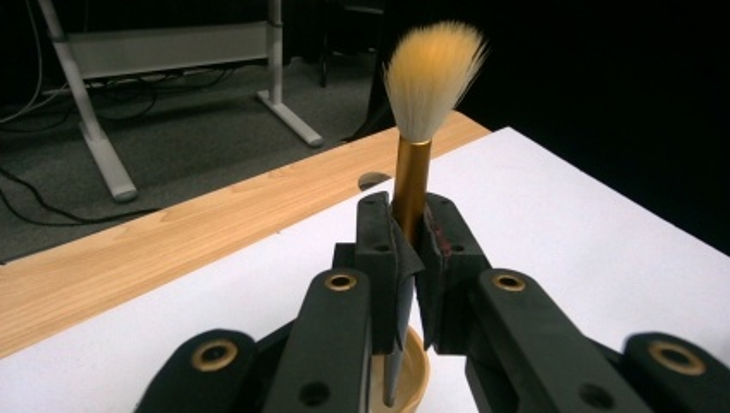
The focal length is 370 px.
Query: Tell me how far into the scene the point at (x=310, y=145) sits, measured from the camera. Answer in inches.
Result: 62.5 inches
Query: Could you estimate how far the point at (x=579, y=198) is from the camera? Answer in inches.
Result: 17.7 inches
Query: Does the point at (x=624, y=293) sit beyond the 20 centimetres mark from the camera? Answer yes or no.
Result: yes
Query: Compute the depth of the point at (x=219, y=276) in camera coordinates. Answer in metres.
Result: 0.297 metres
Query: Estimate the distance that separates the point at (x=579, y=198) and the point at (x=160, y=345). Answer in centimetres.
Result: 45.9 centimetres
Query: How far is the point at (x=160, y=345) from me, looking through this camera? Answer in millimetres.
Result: 251 millimetres
